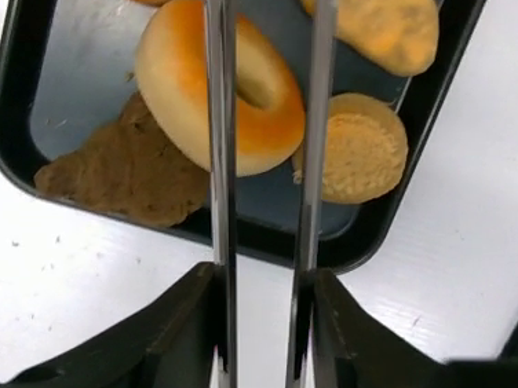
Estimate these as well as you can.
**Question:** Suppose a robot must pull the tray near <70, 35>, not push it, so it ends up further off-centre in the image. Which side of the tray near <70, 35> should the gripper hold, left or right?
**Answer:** Left.

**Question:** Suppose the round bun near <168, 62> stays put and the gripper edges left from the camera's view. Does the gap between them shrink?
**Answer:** Yes.

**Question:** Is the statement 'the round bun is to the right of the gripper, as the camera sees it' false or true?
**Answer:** False.

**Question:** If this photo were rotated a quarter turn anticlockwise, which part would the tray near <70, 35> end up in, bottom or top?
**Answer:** Bottom.

